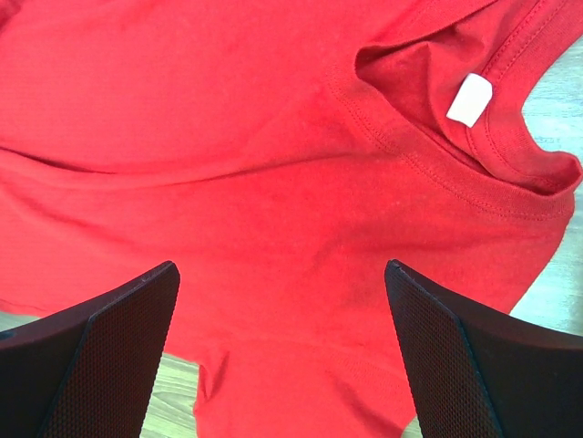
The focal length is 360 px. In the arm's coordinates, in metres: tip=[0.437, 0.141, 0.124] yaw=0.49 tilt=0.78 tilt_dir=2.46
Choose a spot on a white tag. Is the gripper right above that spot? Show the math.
White tag: pixel (475, 95)
Going straight down, the gripper lands at: (340, 225)
Error right in the image ≈ 0.078 m
Error up in the image ≈ 0.078 m
Image right, in the arm's axes = (cos(yaw), sin(yaw)) = (cos(0.49), sin(0.49)) = (0.882, 0.471)
Image up, in the arm's axes = (-sin(yaw), cos(yaw)) = (-0.471, 0.882)
Move = error right × image right + error up × image up = 0.078 × (0.882, 0.471) + 0.078 × (-0.471, 0.882) = (0.032, 0.106) m
New position = tip + move = (0.437, 0.141) + (0.032, 0.106) = (0.469, 0.247) m
Length of the move = √(0.032² + 0.106²) = 0.111 m
Lined up (within 0.02 m)? 0.111 ≥ 0.02, so no
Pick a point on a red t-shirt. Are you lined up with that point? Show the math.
Red t-shirt: pixel (266, 145)
Going straight down, the gripper lands at: (340, 225)
Error right in the image ≈ -0.053 m
Error up in the image ≈ 0.056 m
Image right, in the arm's axes = (cos(yaw), sin(yaw)) = (cos(0.49), sin(0.49)) = (0.882, 0.471)
Image up, in the arm's axes = (-sin(yaw), cos(yaw)) = (-0.471, 0.882)
Move = error right × image right + error up × image up = -0.053 × (0.882, 0.471) + 0.056 × (-0.471, 0.882) = (-0.073, 0.024) m
New position = tip + move = (0.437, 0.141) + (-0.073, 0.024) = (0.364, 0.165) m
Length of the move = √((-0.073)² + 0.024²) = 0.077 m
Lined up (within 0.02 m)? 0.077 ≥ 0.02, so no
